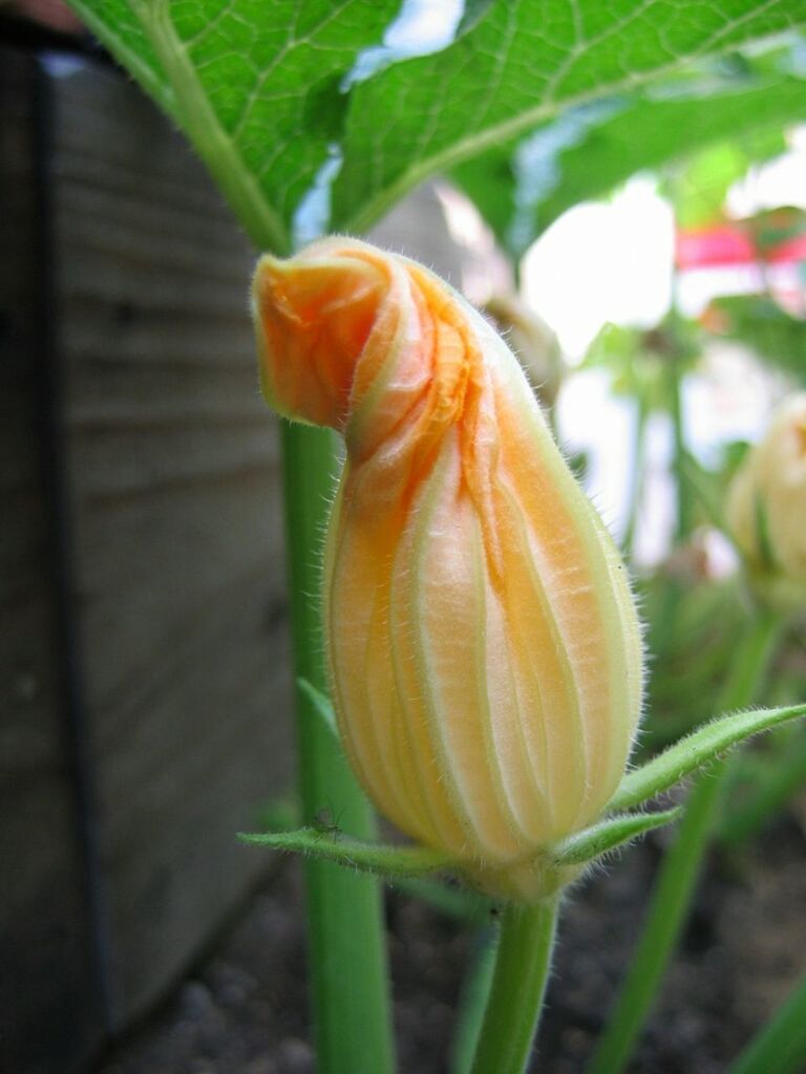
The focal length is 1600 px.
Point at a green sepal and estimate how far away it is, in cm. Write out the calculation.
Pixel: (356, 852)
Opposite edges: (239, 835), (457, 866)
Apparent size = sqrt((457 - 239)^2 + (866 - 835)^2) = 220 px
True size: about 2.5 cm
Distance from the camera = focal length * true size / apparent size = 1600 * 2.5 / 220 = 18.2 cm
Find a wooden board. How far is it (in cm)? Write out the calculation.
Pixel: (169, 531)
Opposite edges: (124, 80), (182, 969)
Apparent size = sqrt((182 - 124)^2 + (969 - 80)^2) = 891 px
True size: about 17.3 cm
Distance from the camera = focal length * true size / apparent size = 1600 * 17.3 / 891 = 31.1 cm
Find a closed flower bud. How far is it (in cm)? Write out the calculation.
Pixel: (451, 565)
Opposite edges: (350, 242), (537, 893)
Apparent size = sqrt((537 - 350)^2 + (893 - 242)^2) = 677 px
True size: about 7.7 cm
Distance from the camera = focal length * true size / apparent size = 1600 * 7.7 / 677 = 18.2 cm
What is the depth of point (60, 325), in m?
0.27
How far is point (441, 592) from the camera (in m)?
0.18
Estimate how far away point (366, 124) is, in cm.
22.9
